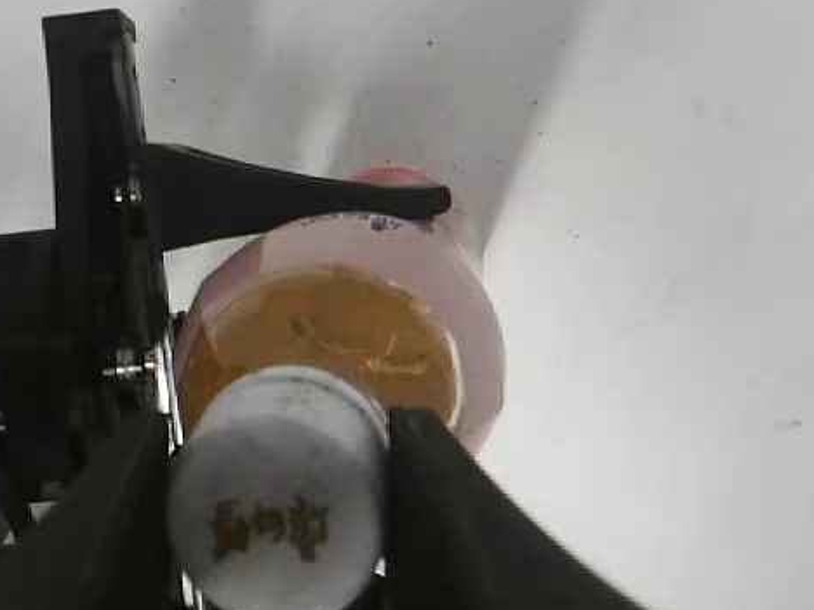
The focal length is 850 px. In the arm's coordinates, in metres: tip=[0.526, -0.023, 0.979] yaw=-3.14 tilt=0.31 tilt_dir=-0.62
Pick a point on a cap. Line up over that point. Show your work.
Cap: at (279, 510)
Going straight down, the gripper lands at: (283, 473)
Offset right in the picture: about 0.005 m
Offset up in the picture: about 0.006 m (measured parallel to the ground, though from here the point appears below the landing spot)
Picture right, in the arm's axes = (cos(yaw), sin(yaw)) = (cos(-3.14), sin(-3.14)) = (-1.000, -0.002)
Picture up, in the arm's axes = (-sin(yaw), cos(yaw)) = (0.002, -1.000)
Move = offset right * picture right + offset up * picture up = 0.005 * (-1.000, -0.002) + 0.006 * (0.002, -1.000) = (-0.005, -0.006) m
New position = tip + move = (0.526, -0.023) + (-0.005, -0.006) = (0.521, -0.029) m
Length of the move = sqrt((-0.005)^2 + (-0.006)^2) = 0.008 m
Lined up already (within 0.02 m)? 0.008 < 0.02, so yes
